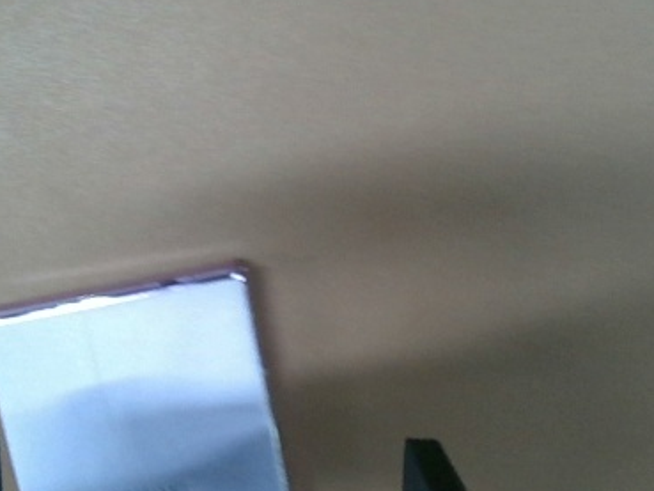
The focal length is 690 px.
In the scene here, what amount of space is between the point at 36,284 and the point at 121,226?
0.102 feet

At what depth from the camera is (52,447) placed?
0.607ft

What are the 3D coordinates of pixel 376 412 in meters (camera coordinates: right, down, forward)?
(0.014, 0.049, 0.207)

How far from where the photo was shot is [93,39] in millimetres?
184

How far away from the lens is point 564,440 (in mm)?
211

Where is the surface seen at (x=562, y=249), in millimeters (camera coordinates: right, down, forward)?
(66, 1, 202)

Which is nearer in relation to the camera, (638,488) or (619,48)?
(619,48)

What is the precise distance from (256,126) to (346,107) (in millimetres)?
26

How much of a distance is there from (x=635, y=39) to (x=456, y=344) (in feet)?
0.321

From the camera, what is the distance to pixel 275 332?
0.661 feet

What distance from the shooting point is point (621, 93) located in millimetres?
196

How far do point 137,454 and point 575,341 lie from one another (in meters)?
0.128

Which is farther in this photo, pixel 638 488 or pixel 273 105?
pixel 638 488

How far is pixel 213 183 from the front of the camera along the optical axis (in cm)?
19.3

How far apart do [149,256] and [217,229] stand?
0.021 metres

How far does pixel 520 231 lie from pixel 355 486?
89 millimetres

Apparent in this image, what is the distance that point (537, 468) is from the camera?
0.696 ft

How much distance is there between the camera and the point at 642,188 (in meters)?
0.200

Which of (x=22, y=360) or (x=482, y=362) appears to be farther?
(x=482, y=362)

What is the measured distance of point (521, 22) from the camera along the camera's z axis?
0.627ft

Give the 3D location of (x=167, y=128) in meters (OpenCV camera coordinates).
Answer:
(-0.045, -0.033, 0.190)
